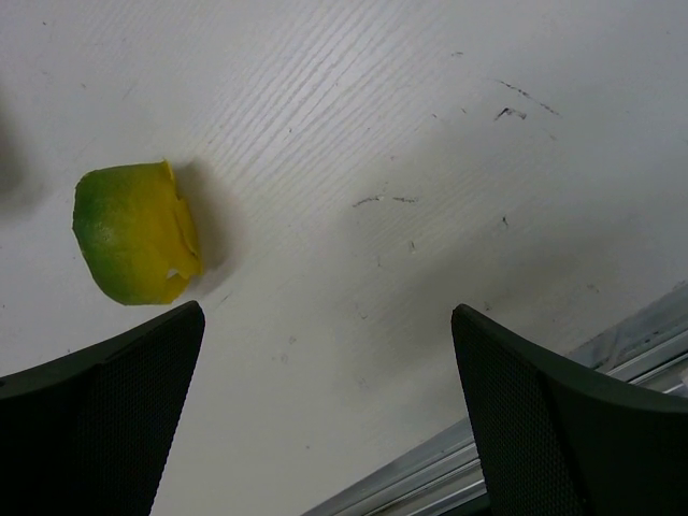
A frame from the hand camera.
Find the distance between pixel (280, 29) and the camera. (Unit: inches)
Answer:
9in
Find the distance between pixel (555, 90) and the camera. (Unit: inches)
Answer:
8in
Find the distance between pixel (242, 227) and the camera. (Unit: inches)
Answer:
10in
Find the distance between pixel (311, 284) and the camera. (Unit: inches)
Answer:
10in
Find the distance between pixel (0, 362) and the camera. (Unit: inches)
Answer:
13in
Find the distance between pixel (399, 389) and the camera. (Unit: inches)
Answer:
10in
